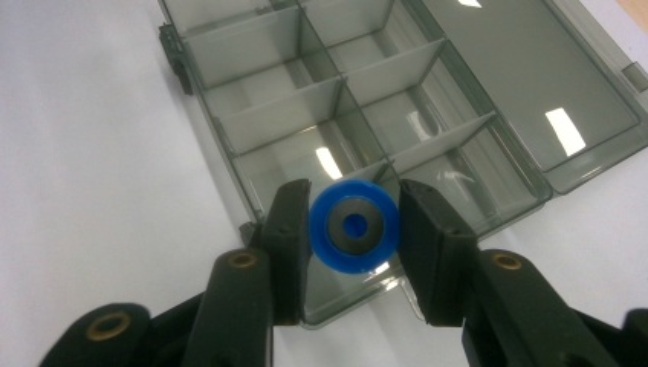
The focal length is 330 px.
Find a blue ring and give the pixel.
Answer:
(353,225)

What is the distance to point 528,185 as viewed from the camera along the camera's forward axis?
16.9cm

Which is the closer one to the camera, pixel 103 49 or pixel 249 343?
pixel 249 343

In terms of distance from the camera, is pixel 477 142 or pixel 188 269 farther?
pixel 477 142

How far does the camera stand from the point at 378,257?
0.285ft

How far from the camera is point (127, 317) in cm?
5.8

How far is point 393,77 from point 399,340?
0.14 m

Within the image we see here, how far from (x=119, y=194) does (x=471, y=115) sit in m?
0.21

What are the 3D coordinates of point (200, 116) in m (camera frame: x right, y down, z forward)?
(-0.072, -0.039, 0.195)

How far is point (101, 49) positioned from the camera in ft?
0.67

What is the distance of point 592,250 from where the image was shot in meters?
0.19

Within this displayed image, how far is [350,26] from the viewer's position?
0.687 ft

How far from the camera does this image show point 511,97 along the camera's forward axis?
0.718 ft

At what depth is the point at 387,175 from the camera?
159 millimetres

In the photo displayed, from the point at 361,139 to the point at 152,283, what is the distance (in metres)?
0.13

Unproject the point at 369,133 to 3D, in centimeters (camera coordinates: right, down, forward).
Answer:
(2.2, -2.4, 16.0)

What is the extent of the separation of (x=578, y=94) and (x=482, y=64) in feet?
0.22

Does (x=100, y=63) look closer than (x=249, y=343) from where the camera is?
No
